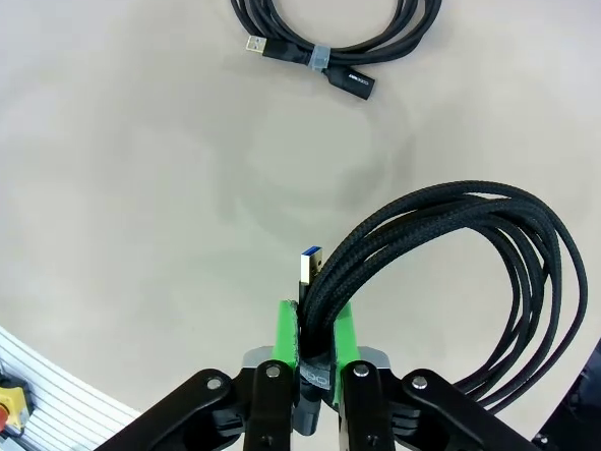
range to the spot at pixel (227, 420): 0.095 m.
the spot at pixel (207, 12) z-depth: 0.244 m.
the spot at pixel (290, 60) distance from viewpoint: 0.237 m.
